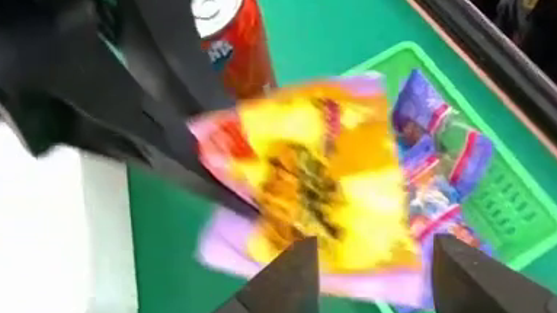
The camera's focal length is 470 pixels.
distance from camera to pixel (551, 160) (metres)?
0.316 metres
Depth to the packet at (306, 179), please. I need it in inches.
5.4 inches
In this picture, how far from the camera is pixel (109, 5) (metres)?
0.151 metres
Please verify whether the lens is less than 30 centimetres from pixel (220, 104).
yes
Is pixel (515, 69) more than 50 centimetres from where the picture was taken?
no
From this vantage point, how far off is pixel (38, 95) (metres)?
0.133 metres
